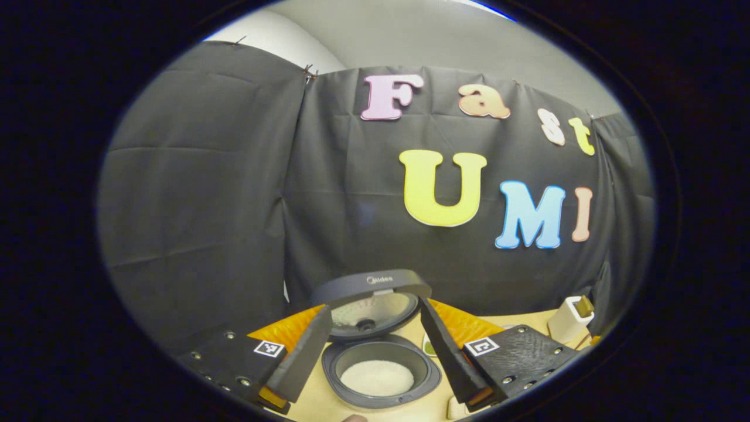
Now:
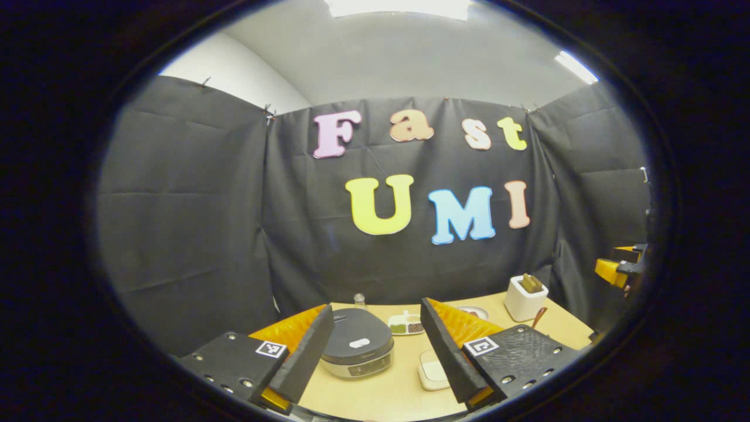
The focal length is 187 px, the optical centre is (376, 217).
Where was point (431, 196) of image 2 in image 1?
[503, 186]
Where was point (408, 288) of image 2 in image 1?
[453, 296]
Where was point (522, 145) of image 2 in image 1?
[591, 150]
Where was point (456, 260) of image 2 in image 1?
[515, 270]
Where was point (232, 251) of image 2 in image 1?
[239, 225]
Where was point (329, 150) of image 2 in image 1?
[381, 112]
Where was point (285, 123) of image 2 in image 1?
[328, 82]
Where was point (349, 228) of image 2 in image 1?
[396, 212]
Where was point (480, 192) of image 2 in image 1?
[554, 192]
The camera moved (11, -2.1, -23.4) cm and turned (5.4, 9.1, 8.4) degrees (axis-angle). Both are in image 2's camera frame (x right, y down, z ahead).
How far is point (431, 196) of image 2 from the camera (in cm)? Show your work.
Match in image 1: (503, 186)
Lens distortion: too large to triangulate
Depth by eye ≈ 96.8 cm
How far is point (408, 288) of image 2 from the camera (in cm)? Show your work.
Match in image 1: (453, 296)
Lens distortion: too large to triangulate
Depth by eye ≈ 96.9 cm
